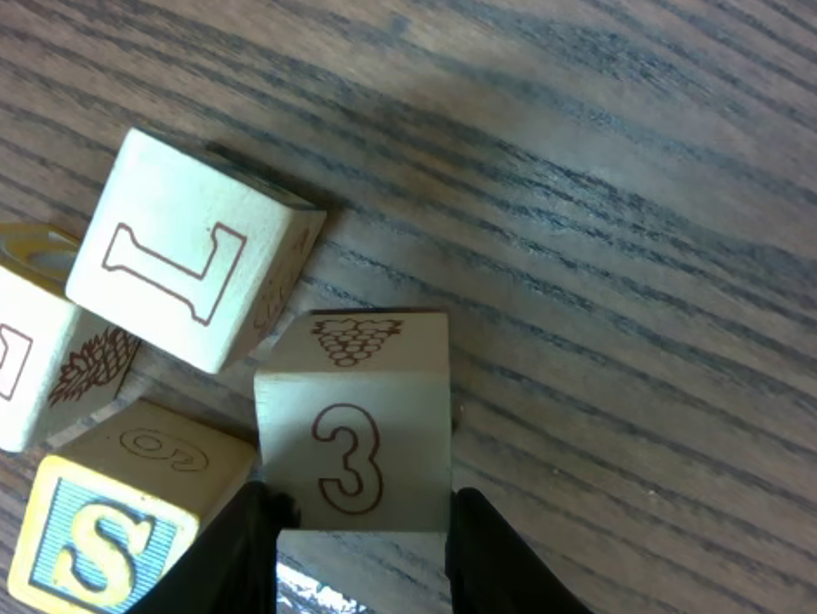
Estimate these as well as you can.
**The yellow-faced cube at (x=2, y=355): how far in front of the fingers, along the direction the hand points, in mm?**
10 millimeters.

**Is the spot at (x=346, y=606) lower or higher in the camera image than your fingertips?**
Lower.

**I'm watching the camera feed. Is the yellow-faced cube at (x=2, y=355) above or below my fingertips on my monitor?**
Above.

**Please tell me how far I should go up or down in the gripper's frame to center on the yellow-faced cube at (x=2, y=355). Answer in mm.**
Up: 25 millimeters.

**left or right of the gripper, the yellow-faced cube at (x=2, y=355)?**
Left.

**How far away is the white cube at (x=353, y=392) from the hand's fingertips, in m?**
0.026 meters.

